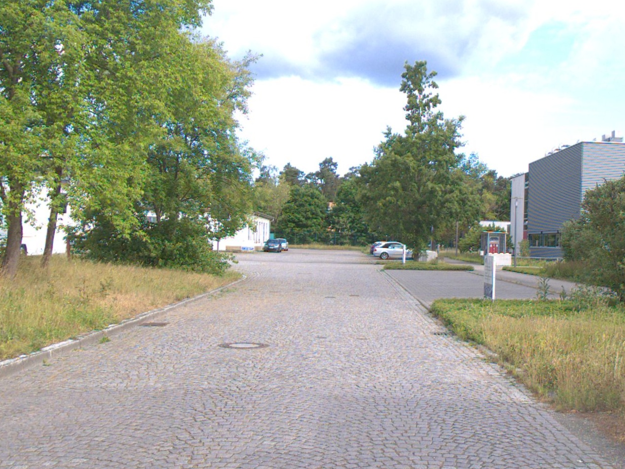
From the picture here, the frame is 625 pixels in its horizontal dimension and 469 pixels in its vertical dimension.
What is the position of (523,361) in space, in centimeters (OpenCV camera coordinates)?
(271, 156, 1014)

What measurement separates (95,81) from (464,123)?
40911mm

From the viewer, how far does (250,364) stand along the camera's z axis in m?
10.4

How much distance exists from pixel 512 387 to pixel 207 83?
1445cm

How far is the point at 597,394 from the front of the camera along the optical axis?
302 inches

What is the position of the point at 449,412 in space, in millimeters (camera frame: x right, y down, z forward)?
(1258, 1566, 7290)

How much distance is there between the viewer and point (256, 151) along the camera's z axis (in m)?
28.3

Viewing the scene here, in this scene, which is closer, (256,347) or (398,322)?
(256,347)

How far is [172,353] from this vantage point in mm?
11537

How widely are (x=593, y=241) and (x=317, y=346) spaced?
30.0 ft

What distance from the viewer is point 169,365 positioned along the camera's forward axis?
34.1 ft

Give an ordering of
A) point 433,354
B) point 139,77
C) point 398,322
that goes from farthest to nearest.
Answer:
1. point 139,77
2. point 398,322
3. point 433,354

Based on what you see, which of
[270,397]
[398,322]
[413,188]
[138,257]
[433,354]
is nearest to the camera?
[270,397]

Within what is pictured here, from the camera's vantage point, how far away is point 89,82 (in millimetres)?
19516

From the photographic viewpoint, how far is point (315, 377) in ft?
30.6

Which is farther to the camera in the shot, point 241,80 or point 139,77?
point 241,80

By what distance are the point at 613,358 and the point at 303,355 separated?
4.34 m

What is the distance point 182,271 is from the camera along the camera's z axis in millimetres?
27163

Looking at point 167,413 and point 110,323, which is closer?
point 167,413

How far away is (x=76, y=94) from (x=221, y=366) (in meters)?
10.7

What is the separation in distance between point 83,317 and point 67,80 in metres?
11.4

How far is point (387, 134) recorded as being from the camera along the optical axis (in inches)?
2229

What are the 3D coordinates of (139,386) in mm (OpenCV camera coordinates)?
(-1885, 1584, 8888)
